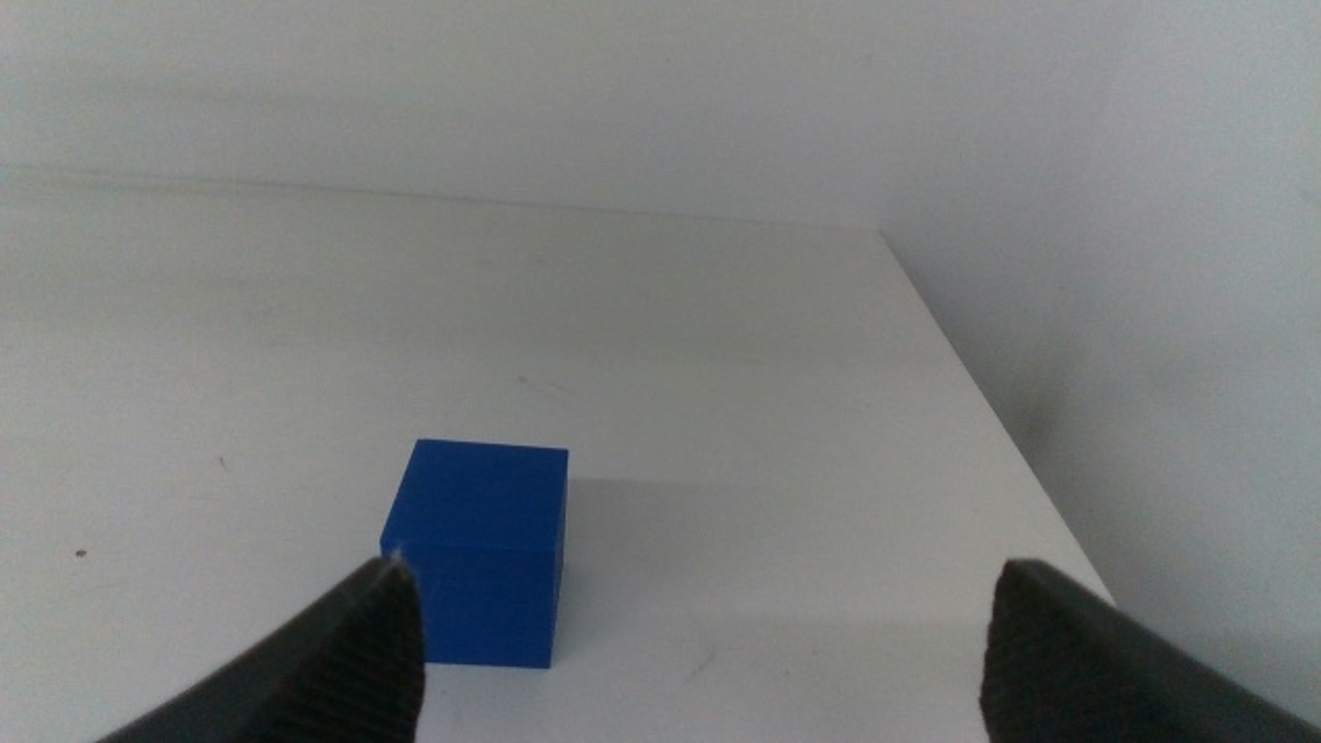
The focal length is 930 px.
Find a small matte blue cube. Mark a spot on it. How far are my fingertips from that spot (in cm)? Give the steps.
Where the fingertips would meet: at (704, 628), depth ≈ 11.9 cm
Small matte blue cube: at (475, 525), depth ≈ 27.4 cm
Ahead = object depth − fingertip depth = 27.4 − 11.9 = 15.5 cm
Right of the fingertips ≈ -5.8 cm
Down from the fingertips ≈ 1.2 cm
Total distance = √(ahead² + right² + down²) = √(15.5² + (-5.8)² + 1.2²) = 16.6 cm
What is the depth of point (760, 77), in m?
0.609
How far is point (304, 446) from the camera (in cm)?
38.5
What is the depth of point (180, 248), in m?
0.537
